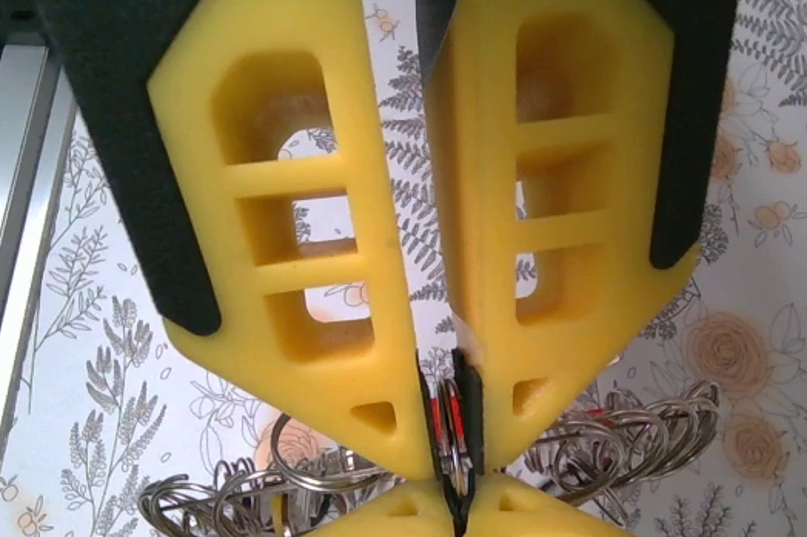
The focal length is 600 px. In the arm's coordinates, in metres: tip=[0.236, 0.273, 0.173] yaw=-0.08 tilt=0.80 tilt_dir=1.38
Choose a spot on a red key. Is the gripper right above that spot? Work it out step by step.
Red key: pixel (447, 434)
Spot straight below the gripper: (412, 505)
Error right in the image: about -0.003 m
Error up in the image: about 0.010 m
Image right, in the arm's axes = (cos(yaw), sin(yaw)) = (cos(-0.08), sin(-0.08)) = (0.997, -0.080)
Image up, in the arm's axes = (-sin(yaw), cos(yaw)) = (0.080, 0.997)
Move = error right * image right + error up * image up = -0.003 * (0.997, -0.080) + 0.010 * (0.080, 0.997) = (-0.002, 0.010) m
New position = tip + move = (0.236, 0.273) + (-0.002, 0.010) = (0.234, 0.283) m
Distance to move = sqrt((-0.002)^2 + 0.010^2) = 0.010 m
Lined up (within 0.02 m)? 0.010 < 0.02, so yes
